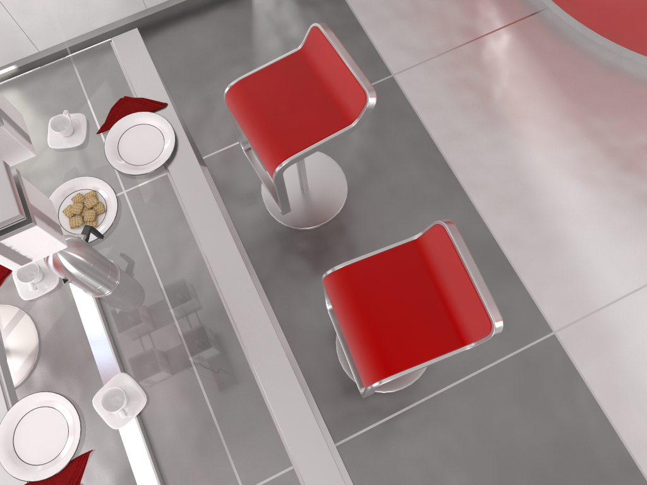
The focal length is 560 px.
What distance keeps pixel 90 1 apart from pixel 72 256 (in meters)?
2.02

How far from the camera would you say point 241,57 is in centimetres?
299

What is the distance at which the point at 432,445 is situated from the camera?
2.32 meters

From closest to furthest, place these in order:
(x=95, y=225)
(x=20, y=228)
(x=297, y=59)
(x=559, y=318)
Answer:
(x=20, y=228) → (x=95, y=225) → (x=297, y=59) → (x=559, y=318)

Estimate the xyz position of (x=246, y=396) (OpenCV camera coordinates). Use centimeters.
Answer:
(-20, 40, 144)

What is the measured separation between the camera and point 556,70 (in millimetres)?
2901

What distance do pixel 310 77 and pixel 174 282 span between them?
955 mm

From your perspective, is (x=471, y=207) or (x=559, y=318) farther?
(x=471, y=207)

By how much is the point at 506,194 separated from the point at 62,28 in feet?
7.82

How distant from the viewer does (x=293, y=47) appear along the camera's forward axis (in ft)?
9.86

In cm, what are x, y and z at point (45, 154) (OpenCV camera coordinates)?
(-84, -27, 170)

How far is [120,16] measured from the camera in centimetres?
297

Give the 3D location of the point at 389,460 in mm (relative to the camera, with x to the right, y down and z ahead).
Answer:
(272, 900, 2310)

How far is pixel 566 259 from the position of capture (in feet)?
8.42

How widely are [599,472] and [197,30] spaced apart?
287 centimetres

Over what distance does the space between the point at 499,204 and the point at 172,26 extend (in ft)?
6.52

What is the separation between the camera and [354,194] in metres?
2.71

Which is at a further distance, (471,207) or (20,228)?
(471,207)

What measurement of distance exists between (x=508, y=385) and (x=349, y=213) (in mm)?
1045

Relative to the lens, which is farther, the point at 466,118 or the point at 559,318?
the point at 466,118

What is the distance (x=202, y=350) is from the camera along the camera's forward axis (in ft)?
4.87

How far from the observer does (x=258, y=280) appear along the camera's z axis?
257 cm

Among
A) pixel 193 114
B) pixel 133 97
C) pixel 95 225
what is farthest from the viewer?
pixel 193 114
